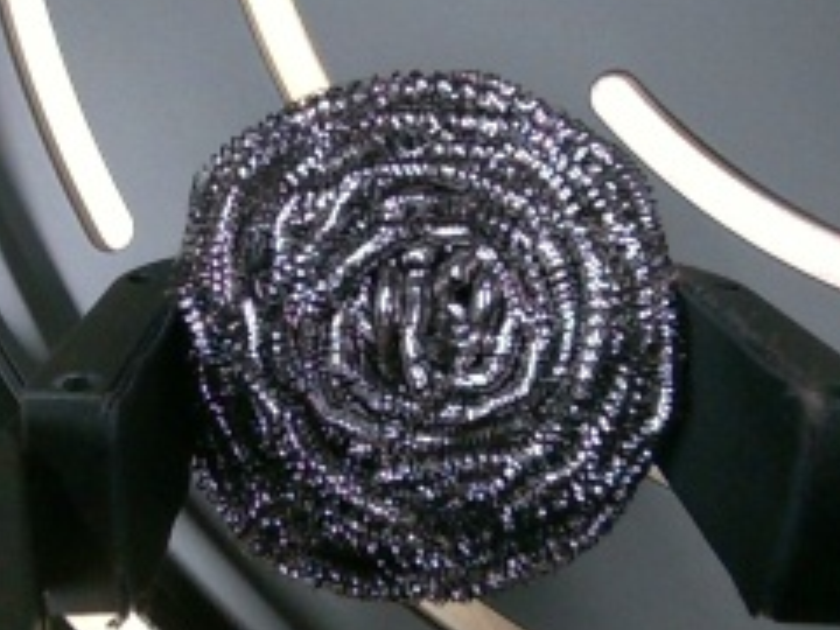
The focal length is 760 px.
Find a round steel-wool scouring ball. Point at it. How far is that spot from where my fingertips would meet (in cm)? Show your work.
Where the fingertips would meet: pixel (405, 295), depth ≈ 11.2 cm
Round steel-wool scouring ball: pixel (425, 292), depth ≈ 7.8 cm
Ahead = object depth - fingertip depth = 7.8 - 11.2 = -3.4 cm
Right of the fingertips ≈ -0.1 cm
Down from the fingertips ≈ -0.2 cm
Total distance = √(ahead² + right² + down²) = √((-3.4)² + (-0.1)² + (-0.2)²) = 3.4 cm
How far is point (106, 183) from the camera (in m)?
0.132
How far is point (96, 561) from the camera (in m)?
0.068
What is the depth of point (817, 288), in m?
0.123
